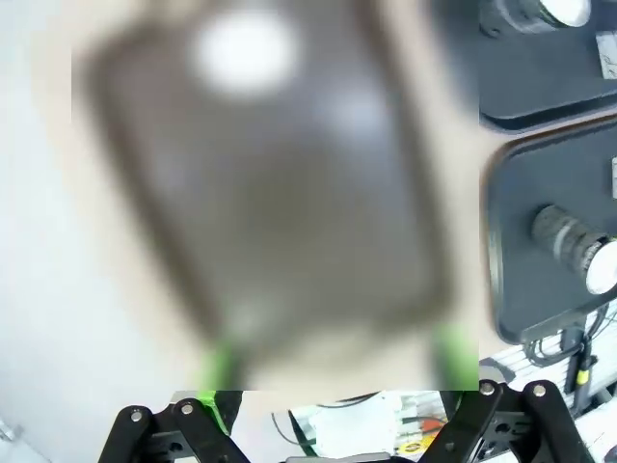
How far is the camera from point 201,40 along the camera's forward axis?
0.27 metres

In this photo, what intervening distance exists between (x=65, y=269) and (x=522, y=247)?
565 millimetres

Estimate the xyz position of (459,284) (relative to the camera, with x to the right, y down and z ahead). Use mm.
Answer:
(171, 54, 370)

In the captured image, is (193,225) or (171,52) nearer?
(171,52)

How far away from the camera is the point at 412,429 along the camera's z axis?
2.093ft

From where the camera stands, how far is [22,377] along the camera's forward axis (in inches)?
19.79

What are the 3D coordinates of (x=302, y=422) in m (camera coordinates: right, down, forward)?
(-0.013, 0.383, 0.655)

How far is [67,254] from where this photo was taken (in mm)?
369

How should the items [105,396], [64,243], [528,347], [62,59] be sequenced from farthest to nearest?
[528,347] → [105,396] → [64,243] → [62,59]

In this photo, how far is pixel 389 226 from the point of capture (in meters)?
0.34

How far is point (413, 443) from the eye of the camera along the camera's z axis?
65.8 cm

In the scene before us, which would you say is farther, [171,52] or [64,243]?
[64,243]

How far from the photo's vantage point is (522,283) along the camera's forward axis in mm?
368

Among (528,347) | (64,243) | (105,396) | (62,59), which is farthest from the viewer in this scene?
(528,347)

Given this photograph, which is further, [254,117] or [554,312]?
[554,312]

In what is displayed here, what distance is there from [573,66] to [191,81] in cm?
39.5

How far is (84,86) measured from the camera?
286mm

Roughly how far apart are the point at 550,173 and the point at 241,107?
330 mm

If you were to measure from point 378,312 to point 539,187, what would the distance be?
23.0cm

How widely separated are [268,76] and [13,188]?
0.36m

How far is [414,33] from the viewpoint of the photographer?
26.9 centimetres

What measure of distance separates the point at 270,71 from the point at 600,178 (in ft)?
1.30

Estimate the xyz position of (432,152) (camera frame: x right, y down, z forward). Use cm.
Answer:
(11.8, -8.0, 31.3)
